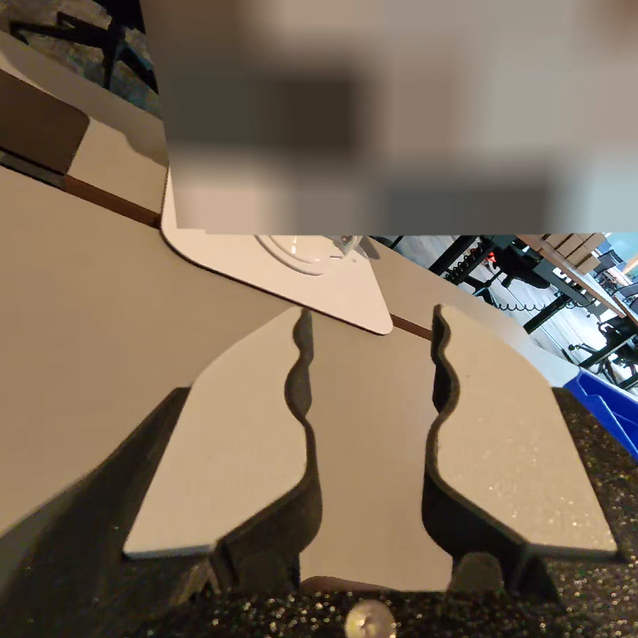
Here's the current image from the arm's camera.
[INFO] lens-to-surface at column 71, row 143 distance: 33.4 cm
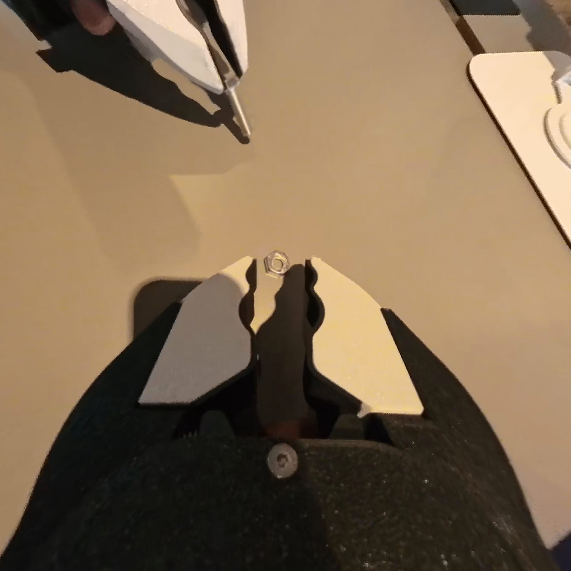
[INFO] lens-to-surface at column 73, row 58 distance: 16.0 cm
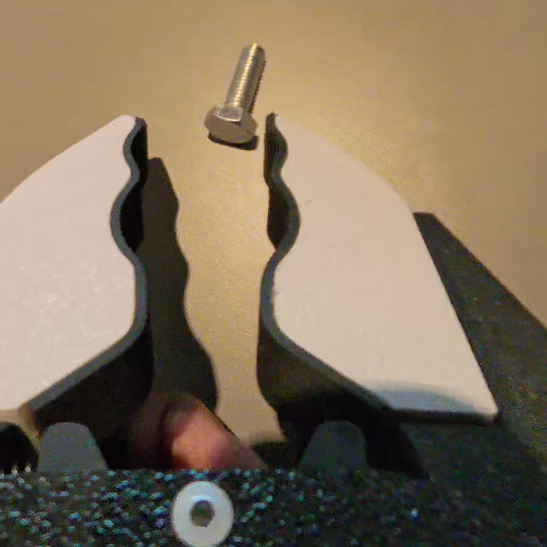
[INFO] lens-to-surface at column 161, row 334 distance: 14.8 cm
